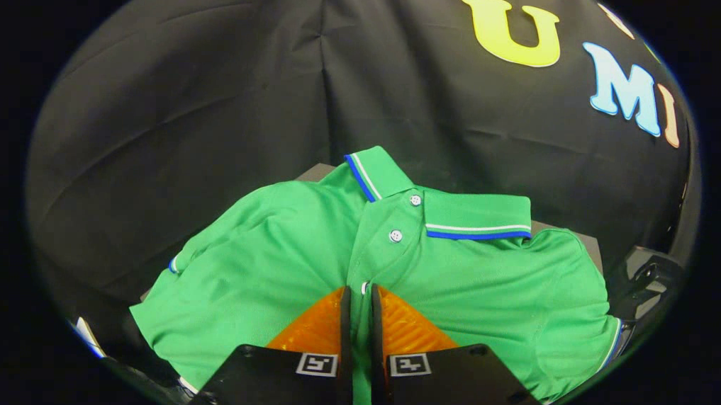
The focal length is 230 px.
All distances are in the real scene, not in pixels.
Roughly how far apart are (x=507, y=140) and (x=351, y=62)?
555mm

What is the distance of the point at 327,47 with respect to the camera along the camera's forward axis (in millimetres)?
558

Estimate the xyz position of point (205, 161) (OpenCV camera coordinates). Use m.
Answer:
(-0.403, -0.120, 0.497)

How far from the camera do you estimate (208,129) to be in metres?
0.464

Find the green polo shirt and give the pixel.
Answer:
(247,277)

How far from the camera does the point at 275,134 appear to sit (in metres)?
0.609

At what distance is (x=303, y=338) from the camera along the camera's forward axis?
8.6 centimetres

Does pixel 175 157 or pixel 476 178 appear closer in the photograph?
pixel 175 157

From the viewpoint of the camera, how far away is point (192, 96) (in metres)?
0.387

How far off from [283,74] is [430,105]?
455mm

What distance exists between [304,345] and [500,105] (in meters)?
0.754

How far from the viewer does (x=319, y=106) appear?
664mm

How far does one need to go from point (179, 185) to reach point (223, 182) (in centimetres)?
13.2

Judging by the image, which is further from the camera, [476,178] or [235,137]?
[476,178]

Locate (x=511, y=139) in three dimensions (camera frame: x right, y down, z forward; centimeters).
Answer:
(46.4, -22.2, 58.2)

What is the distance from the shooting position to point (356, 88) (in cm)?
65.2

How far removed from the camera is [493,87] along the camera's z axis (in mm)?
520

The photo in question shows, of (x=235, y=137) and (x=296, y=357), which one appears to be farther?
(x=235, y=137)
